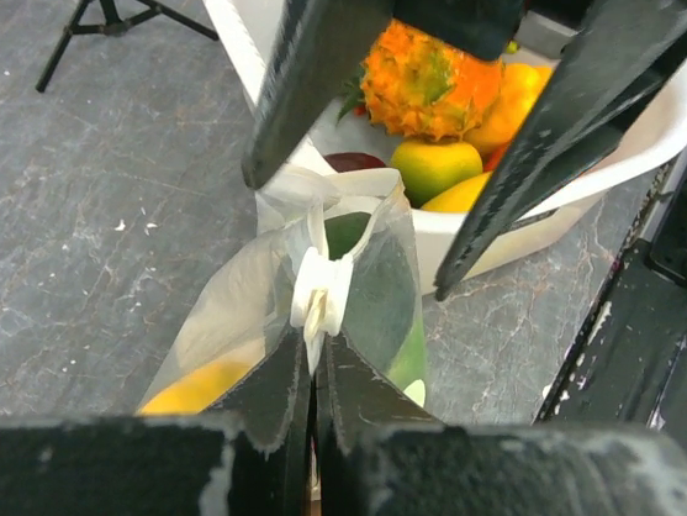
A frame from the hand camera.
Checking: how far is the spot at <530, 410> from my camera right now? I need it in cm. 38.6 cm, roughly.
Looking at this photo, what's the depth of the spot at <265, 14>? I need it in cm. Somewhere near 48.1 cm.
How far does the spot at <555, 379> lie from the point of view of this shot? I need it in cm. About 40.7 cm from the camera.
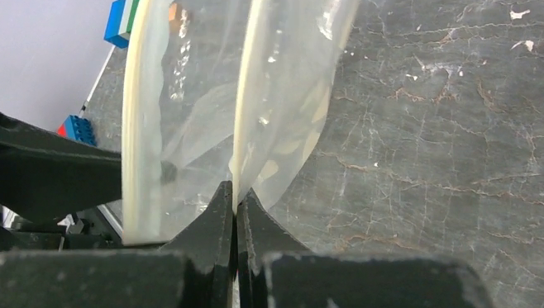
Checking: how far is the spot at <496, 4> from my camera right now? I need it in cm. 27.2 cm, roughly.
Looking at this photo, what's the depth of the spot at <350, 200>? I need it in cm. Somewhere near 29.6 cm.
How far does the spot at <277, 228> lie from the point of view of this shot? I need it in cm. About 9.5 cm from the camera.
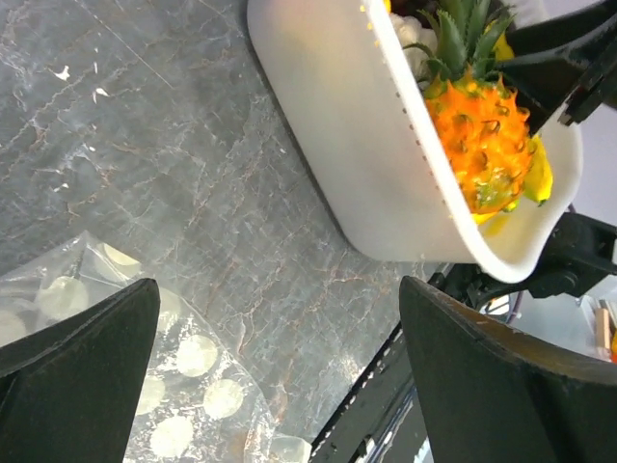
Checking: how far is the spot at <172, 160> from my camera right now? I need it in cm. 30.9 cm, roughly.
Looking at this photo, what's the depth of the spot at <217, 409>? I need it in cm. Somewhere near 29.7 cm.
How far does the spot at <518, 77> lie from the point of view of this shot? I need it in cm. About 32.8 cm from the camera.
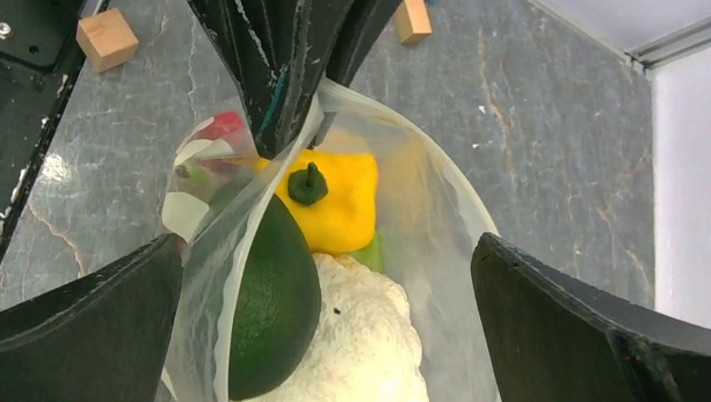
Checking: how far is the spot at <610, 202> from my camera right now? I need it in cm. 65.1 cm, roughly.
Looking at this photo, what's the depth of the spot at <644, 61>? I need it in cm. Somewhere near 79.6 cm.
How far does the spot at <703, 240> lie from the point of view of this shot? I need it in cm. About 66.1 cm from the camera.
